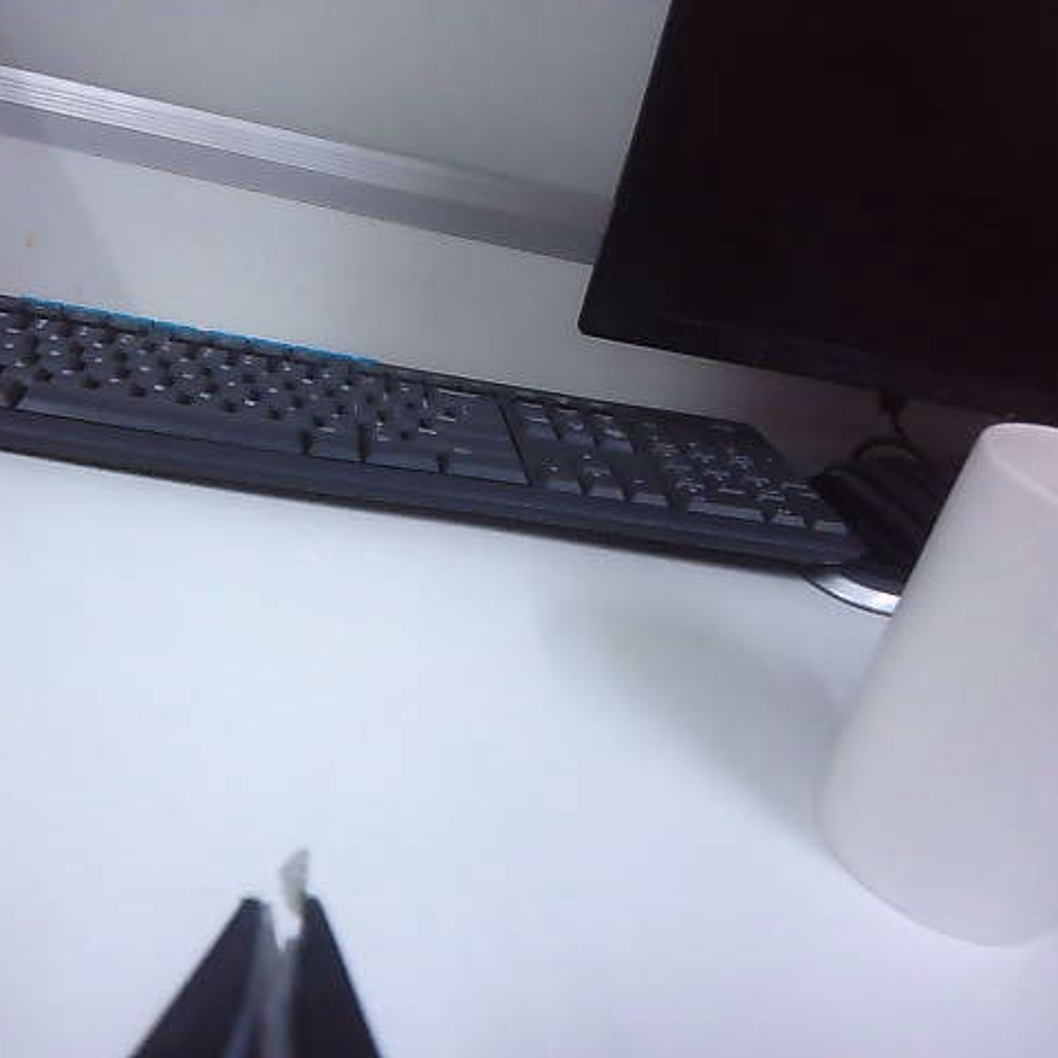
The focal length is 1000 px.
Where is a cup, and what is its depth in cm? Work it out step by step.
Position in the image: (964, 686)
Endpoints: (944, 508), (944, 933)
Size in the image = 933 − 508 = 425 px
Physical size ≈ 11.4 cm
Distance = focal length × physical size ÷ size in the image = 1000 × 11.4 ÷ 425 = 26.8 cm
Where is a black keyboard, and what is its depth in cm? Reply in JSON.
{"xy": [303, 408], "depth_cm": 42.8}
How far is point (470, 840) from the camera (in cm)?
26.3
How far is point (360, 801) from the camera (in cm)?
26.8
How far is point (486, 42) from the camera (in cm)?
54.2
